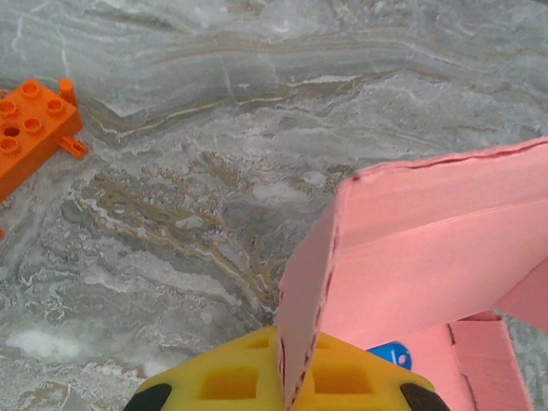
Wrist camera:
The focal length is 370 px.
Need the closer of the point at column 195, row 56 and the point at column 308, row 336 to the camera. Answer: The point at column 308, row 336.
In the actual world, the point at column 122, row 152 is how far from the point at column 534, row 316? Answer: 23.9 centimetres.
How far off is the point at column 301, row 136 from whoever took this picture? Answer: 27.3 centimetres.
